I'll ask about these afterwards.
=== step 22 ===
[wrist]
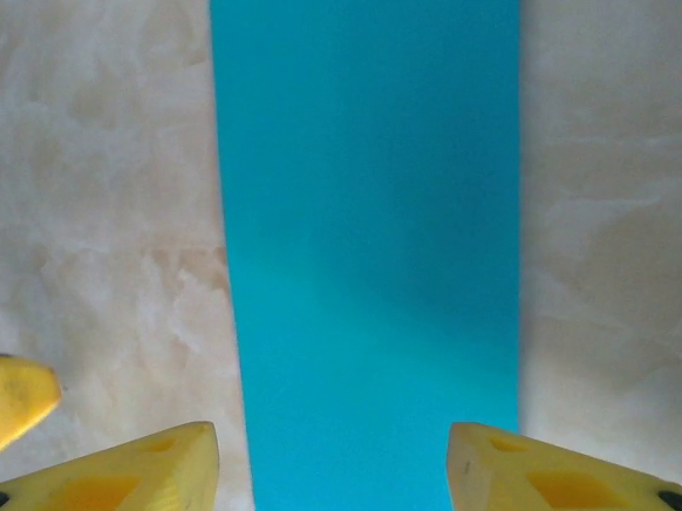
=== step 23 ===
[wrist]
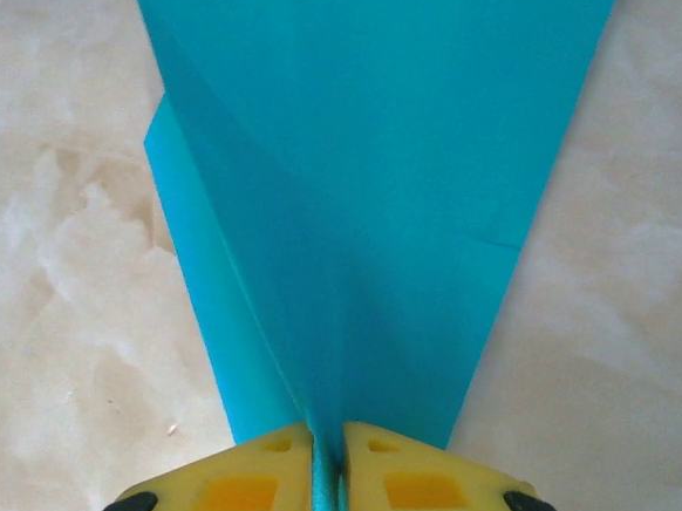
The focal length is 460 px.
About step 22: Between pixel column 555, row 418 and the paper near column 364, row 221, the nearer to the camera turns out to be pixel column 555, row 418.
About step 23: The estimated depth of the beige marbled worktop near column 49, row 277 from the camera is 12.6 cm.
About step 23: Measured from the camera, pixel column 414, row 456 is 7.4 cm away.
